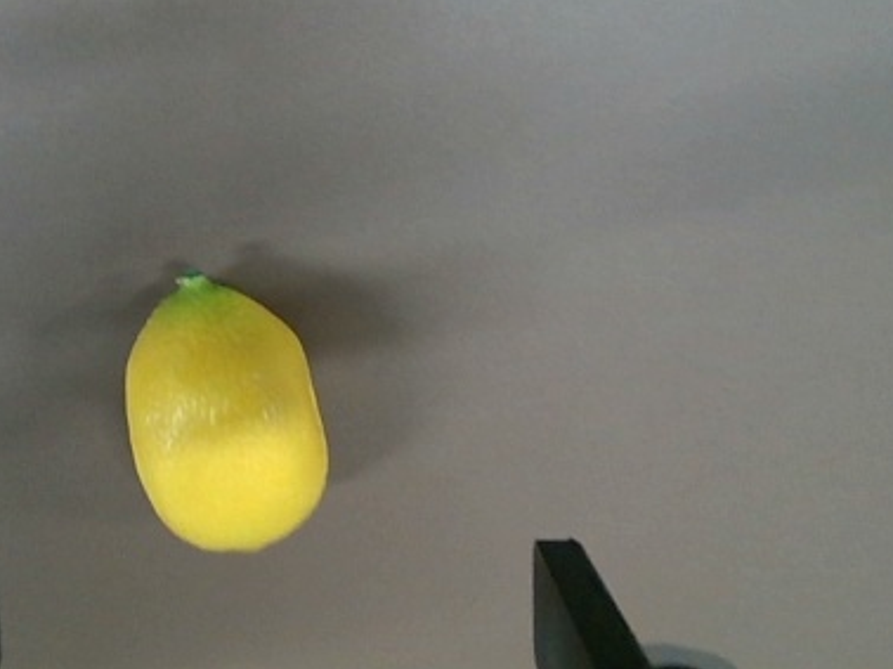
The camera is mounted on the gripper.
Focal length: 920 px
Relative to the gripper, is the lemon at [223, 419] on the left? Yes.
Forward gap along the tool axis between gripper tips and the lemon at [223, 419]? 0.102m.
